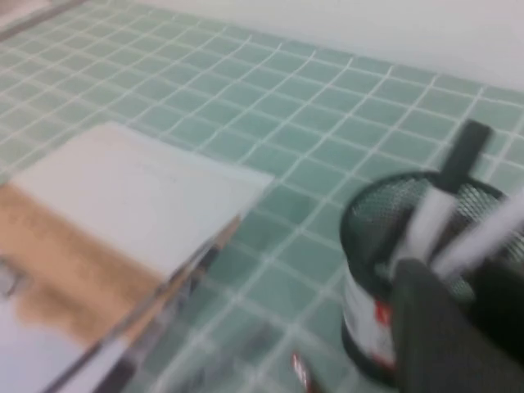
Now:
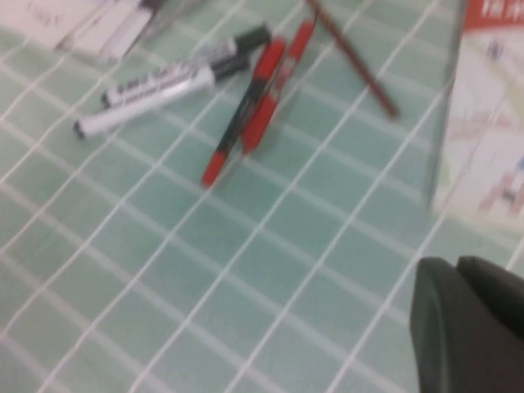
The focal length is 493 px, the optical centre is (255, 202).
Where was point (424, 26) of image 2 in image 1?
out of view
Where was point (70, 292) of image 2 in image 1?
out of view
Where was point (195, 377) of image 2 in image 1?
out of view
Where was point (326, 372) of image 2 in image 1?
out of view
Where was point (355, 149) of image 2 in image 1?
out of view
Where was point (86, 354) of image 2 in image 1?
out of view
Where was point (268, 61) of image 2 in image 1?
out of view
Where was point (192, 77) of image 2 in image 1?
out of view
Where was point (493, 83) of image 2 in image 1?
out of view
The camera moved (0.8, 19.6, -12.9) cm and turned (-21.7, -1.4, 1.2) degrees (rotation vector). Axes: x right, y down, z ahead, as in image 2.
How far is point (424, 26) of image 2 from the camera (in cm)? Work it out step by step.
Same point in image 1: out of view, so can't triangulate
Estimated depth ≈ 40.5 cm
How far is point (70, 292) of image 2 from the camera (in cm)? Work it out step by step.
Same point in image 1: out of view, so can't triangulate
Estimated depth ≈ 34.2 cm
